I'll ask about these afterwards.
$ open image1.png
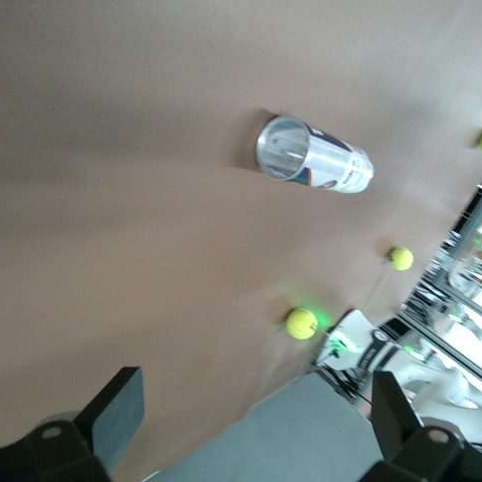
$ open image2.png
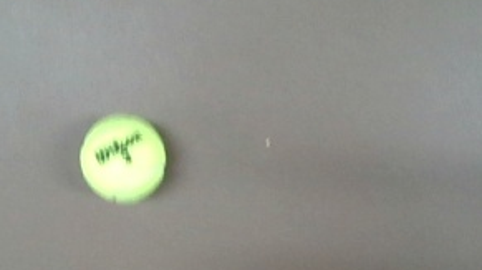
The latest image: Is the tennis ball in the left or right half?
left
